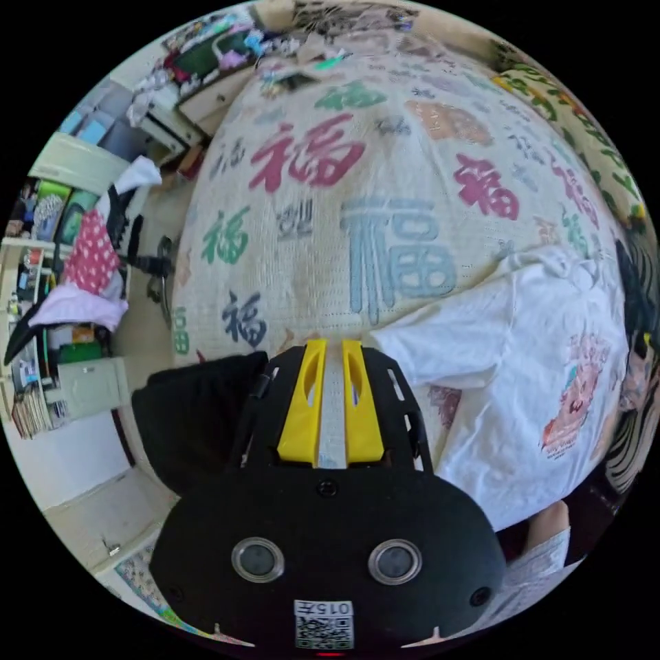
The camera's distance to point [361, 508] comes out to 1.6 inches.
Judging by eye, point [489, 220] is 8.0 inches from the camera.
The estimated distance from point [371, 229] to point [293, 214] is 4.8 inches.
Point [421, 260] lies at roughly 8.9 inches from the camera.
The range from the camera to point [300, 174] is 10.0 inches.
Between point [300, 174] and point [339, 493], the distance is 15.1 inches.
